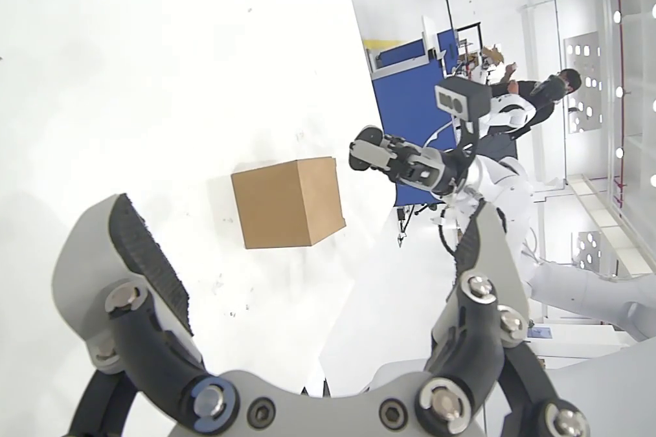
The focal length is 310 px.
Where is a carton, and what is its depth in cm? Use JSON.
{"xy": [287, 201], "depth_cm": 29.5}
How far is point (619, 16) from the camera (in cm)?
548.1
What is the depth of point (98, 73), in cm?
20.7
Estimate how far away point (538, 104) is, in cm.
231.8
